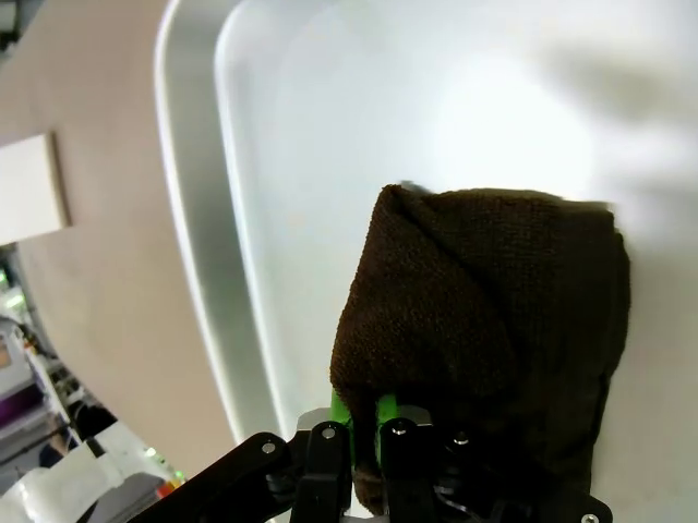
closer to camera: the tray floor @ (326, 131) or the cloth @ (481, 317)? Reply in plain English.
Between the tray floor @ (326, 131) and the cloth @ (481, 317), the one more in the foreground is the cloth.
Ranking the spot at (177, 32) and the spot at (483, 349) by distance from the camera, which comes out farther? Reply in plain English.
Out of the spot at (177, 32) and the spot at (483, 349), the one further from the camera is the spot at (177, 32).
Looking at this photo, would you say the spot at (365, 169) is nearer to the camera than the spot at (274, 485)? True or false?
false
